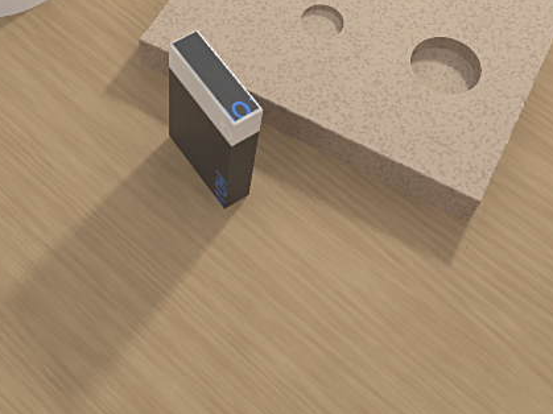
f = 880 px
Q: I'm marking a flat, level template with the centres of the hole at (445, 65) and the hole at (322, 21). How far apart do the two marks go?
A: ~2.3 inches
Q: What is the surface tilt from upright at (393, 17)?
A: ~90 degrees
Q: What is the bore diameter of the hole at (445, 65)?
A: ~1.2 inches
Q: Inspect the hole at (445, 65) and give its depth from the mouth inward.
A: ~0.3 inches
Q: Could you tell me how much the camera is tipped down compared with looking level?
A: ~62 degrees
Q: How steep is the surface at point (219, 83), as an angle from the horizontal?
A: ~0 degrees
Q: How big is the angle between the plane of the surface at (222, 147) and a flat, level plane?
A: ~90 degrees
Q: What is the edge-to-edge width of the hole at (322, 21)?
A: ~0.8 inches
